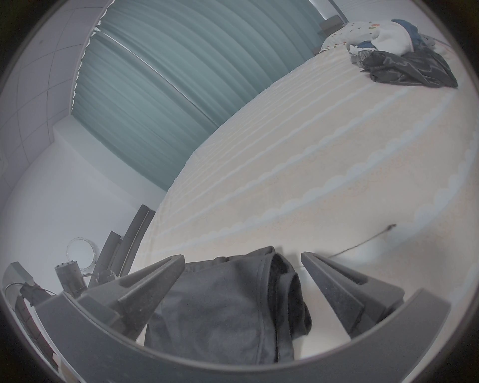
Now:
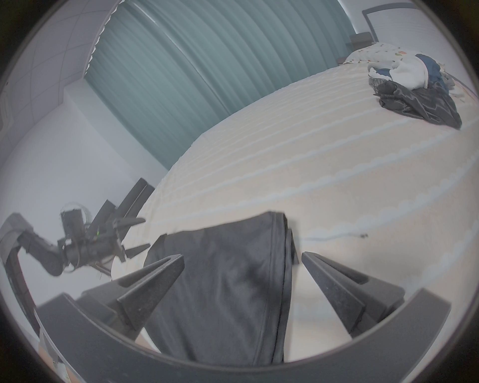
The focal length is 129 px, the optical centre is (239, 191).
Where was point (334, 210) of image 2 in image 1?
[355, 223]
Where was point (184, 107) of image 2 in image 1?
[172, 128]
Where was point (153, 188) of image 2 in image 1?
[154, 213]
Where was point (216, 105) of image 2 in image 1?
[204, 121]
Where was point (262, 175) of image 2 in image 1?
[255, 188]
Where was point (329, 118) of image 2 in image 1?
[320, 106]
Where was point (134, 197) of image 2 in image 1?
[137, 225]
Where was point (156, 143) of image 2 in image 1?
[152, 168]
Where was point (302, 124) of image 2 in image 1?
[291, 119]
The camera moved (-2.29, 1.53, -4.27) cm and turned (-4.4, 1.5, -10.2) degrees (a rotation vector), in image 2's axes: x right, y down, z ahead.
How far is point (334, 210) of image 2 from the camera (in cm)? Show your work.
Same point in image 1: (355, 223)
Lens distortion: too large to triangulate
Depth ~ 13.4 cm
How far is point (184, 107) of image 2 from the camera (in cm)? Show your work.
Same point in image 1: (172, 128)
Lens distortion: too large to triangulate
Depth ~ 138.4 cm
